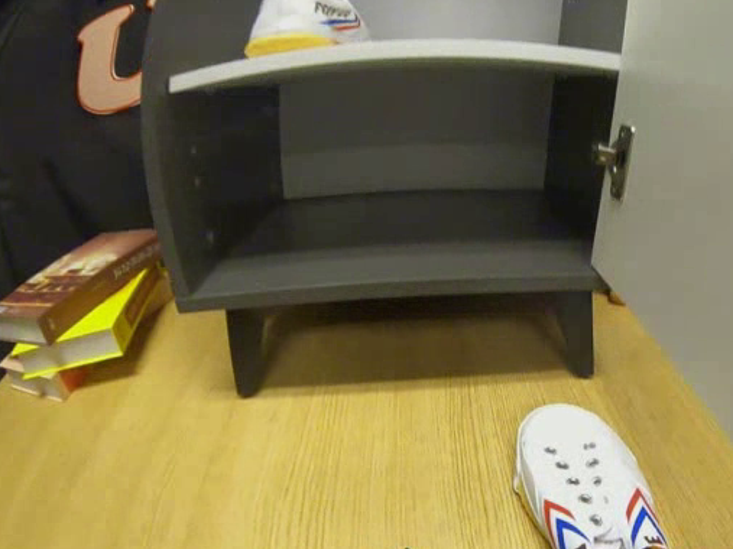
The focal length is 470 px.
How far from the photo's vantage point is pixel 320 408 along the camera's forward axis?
1.358 feet

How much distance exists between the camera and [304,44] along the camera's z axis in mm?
323

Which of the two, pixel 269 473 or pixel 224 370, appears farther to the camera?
pixel 224 370

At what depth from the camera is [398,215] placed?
51.4 cm

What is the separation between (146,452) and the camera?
1.221 ft

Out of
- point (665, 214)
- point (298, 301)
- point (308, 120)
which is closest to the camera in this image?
point (665, 214)

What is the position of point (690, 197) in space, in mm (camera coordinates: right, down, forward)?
(190, -65, 241)

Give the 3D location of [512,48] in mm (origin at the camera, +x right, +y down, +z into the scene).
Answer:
(82, -187, 289)

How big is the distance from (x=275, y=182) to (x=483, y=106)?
0.283 m

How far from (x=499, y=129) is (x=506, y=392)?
39.8 cm

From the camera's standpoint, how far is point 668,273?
26.9cm

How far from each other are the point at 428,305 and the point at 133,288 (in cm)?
37.2

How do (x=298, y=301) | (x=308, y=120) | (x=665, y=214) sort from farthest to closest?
(x=308, y=120) → (x=298, y=301) → (x=665, y=214)

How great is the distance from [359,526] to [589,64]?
419mm

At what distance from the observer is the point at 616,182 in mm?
340

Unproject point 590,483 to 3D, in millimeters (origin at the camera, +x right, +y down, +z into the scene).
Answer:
(131, 145, 237)

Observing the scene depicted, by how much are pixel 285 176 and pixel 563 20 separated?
1.391ft

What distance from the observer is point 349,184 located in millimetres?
655

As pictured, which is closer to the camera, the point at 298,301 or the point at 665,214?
the point at 665,214

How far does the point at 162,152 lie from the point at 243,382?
247 mm

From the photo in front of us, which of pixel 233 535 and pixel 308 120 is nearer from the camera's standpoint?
pixel 233 535

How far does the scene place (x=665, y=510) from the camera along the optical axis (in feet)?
0.831

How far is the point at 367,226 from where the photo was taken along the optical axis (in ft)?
1.620
